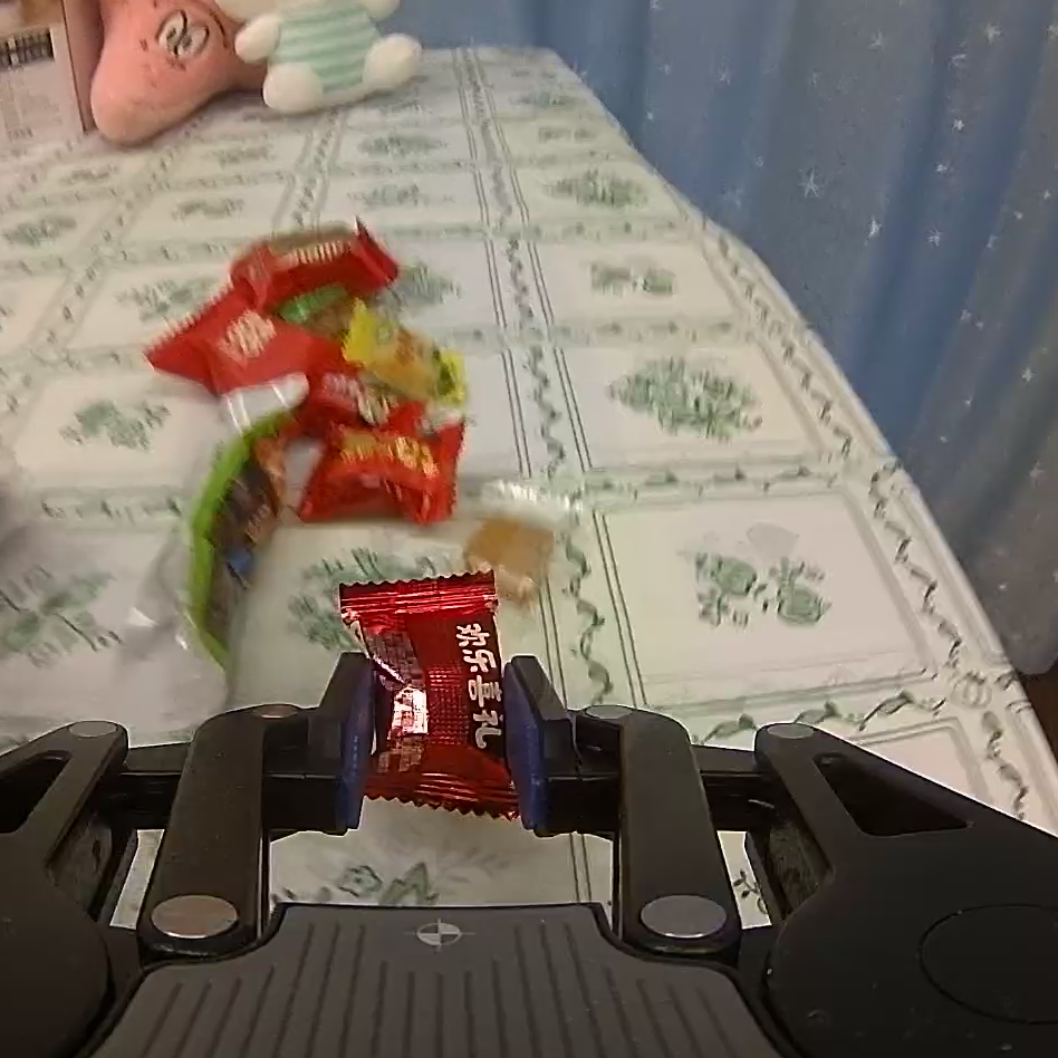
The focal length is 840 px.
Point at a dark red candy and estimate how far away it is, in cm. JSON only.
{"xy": [435, 696], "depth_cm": 13.4}
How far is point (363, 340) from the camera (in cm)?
28.5
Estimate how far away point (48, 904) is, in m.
0.05
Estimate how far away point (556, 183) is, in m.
0.42
